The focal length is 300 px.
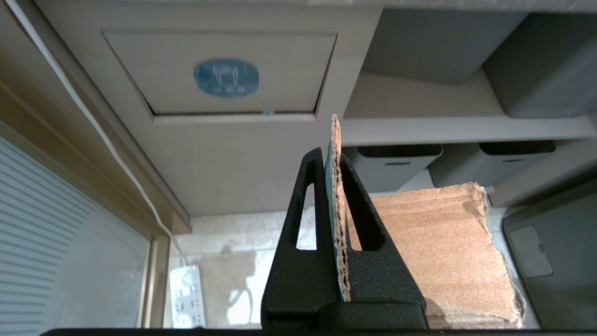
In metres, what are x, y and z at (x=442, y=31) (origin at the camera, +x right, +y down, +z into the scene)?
(0.321, -0.312, 0.668)

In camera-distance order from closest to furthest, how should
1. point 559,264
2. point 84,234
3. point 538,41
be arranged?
point 84,234 < point 538,41 < point 559,264

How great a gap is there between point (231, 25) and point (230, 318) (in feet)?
2.797

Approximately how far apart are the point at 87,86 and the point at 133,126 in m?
0.126

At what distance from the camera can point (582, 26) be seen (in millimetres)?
590

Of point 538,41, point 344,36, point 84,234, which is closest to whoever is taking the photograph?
point 344,36

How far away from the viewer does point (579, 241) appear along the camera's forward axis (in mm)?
855

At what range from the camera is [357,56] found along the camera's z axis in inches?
17.85

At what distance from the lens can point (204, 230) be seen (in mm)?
1041

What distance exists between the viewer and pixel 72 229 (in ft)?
1.705

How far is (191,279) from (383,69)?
2.768 feet

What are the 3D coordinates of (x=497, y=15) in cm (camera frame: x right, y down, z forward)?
(41.0, -32.3, 61.7)

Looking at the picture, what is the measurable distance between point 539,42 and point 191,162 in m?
0.832

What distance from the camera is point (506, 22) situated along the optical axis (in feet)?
2.084

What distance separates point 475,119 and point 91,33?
2.701 feet

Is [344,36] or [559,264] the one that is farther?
[559,264]

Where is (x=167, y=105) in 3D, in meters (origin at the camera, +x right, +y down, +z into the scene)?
(-0.226, -0.116, 0.524)

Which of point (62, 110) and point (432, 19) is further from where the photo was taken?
point (432, 19)

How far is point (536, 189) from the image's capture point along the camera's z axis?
3.295 feet

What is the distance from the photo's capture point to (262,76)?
1.582ft

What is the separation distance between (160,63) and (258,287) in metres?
0.760

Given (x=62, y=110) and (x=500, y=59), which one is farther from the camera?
(x=500, y=59)

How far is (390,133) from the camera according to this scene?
0.740m
